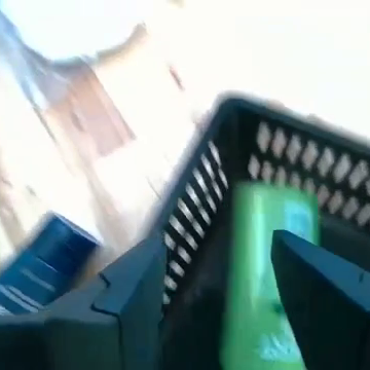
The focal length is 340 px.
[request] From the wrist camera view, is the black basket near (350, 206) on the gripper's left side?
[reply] no
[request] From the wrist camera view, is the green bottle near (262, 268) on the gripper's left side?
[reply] no
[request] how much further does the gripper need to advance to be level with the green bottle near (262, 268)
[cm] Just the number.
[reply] 2.0
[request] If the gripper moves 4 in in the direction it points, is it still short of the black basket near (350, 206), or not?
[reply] no
